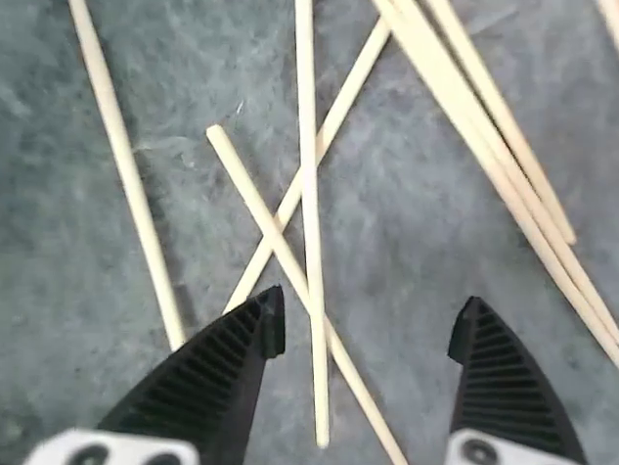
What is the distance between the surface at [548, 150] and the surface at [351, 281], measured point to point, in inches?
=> 3.7
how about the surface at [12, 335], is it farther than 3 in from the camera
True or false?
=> True.
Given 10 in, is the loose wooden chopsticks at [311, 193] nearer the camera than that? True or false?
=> True.
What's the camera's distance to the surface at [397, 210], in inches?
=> 7.1
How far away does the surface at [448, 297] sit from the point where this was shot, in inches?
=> 7.6
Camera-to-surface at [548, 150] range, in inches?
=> 7.0
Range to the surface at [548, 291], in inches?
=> 7.7
